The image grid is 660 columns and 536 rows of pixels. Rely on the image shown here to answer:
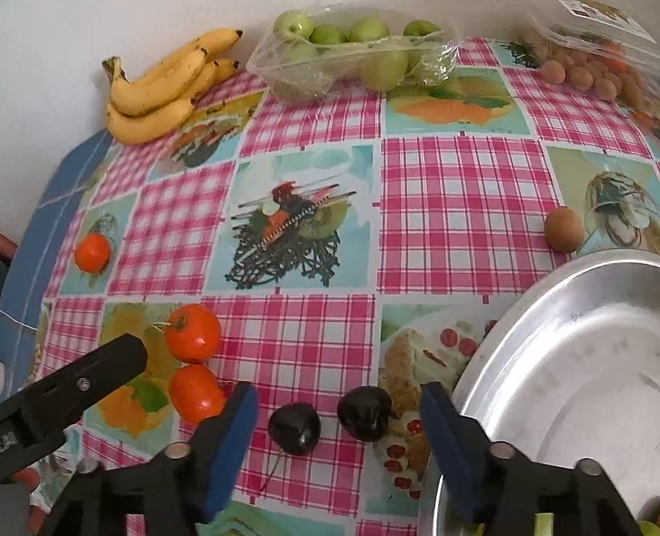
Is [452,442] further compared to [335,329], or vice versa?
[335,329]

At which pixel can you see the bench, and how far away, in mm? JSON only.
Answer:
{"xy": [464, 196], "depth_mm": 194}

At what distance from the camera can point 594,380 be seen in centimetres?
12.4

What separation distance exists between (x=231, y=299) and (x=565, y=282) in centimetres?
19.8

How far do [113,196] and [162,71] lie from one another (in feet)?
0.564

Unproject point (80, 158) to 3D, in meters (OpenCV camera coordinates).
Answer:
(-0.473, -0.226, 0.454)

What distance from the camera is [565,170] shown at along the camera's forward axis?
18.1cm

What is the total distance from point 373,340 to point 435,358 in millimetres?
35

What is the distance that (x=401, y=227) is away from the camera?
19.7 centimetres

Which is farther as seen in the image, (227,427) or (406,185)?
(406,185)

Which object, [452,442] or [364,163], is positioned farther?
[364,163]

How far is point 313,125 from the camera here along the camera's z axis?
260 mm

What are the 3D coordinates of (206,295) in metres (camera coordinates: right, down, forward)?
(-0.087, 0.018, 0.217)

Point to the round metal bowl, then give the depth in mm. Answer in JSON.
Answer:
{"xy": [601, 364], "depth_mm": 126}

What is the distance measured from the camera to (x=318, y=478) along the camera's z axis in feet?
0.478

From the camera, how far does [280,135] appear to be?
266mm

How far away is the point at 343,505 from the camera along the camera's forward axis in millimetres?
135

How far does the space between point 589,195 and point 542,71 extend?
157mm

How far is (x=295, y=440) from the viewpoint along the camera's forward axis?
142 millimetres
